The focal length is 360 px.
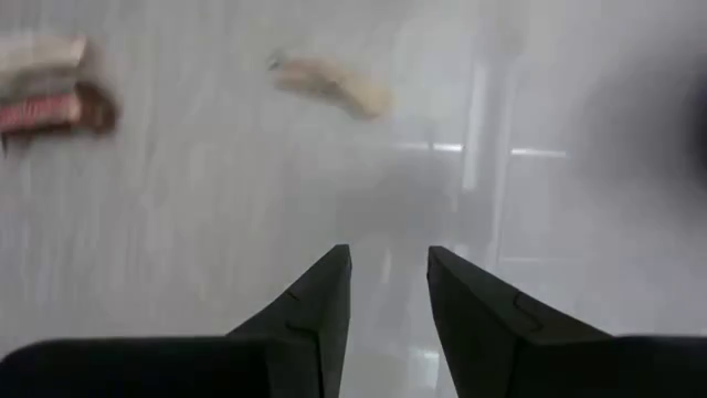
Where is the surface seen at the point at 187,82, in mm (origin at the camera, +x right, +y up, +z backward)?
(-116, 82, -247)

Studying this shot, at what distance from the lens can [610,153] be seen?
21.4 cm

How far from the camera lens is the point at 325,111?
0.235 m

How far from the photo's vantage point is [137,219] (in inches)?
10.15

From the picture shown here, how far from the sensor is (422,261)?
0.765ft

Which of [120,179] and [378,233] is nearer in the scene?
[378,233]

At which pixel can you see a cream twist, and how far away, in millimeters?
(330, 85), 234 millimeters

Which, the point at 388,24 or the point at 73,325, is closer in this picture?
the point at 388,24

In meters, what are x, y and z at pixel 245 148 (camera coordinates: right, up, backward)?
(-0.075, 0.035, -0.244)

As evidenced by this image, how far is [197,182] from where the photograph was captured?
9.85 inches

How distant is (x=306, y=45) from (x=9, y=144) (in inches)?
9.25

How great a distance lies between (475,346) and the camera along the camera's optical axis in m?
0.073

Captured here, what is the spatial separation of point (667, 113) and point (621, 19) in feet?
0.202

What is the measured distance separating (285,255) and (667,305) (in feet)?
0.786

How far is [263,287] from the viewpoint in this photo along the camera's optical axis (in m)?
0.249

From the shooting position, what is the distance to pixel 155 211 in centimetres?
25.6

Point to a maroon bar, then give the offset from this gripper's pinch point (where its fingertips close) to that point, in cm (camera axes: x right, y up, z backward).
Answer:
(50, 111), offset (-21.3, 7.8, -12.6)

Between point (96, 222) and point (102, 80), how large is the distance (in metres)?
0.103
